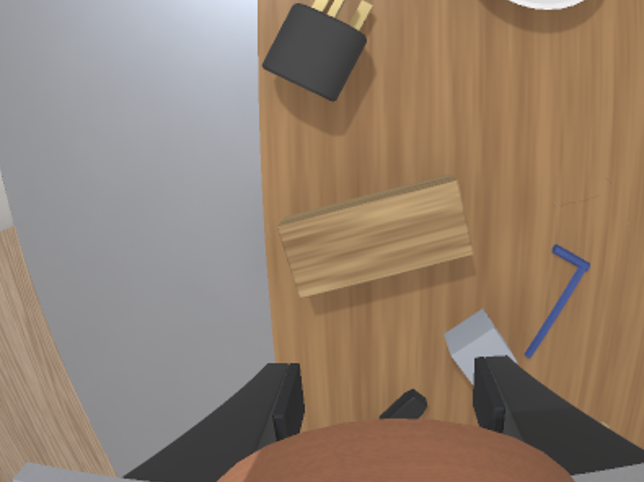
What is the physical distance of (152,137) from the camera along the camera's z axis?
282mm

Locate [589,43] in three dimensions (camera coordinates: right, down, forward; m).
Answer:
(0.151, -0.115, 0.245)

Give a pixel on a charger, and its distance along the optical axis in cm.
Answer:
(318,44), 22.8 cm

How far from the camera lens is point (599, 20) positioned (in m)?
0.241

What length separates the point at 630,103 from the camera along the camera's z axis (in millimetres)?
251

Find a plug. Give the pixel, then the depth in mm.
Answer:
[406,406], 297 mm

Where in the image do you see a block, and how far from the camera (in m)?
(375,236), 0.258 m

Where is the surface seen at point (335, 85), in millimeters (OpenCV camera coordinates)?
(5, -76, 238)

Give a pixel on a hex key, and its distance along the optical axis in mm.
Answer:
[564,297], 280 mm

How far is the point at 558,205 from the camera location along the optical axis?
0.890 ft

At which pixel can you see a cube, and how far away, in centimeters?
(475,342), 26.6 centimeters

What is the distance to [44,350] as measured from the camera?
1.281m

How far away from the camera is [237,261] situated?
11.69 inches

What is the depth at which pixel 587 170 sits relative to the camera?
264mm

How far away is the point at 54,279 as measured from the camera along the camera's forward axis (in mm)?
312
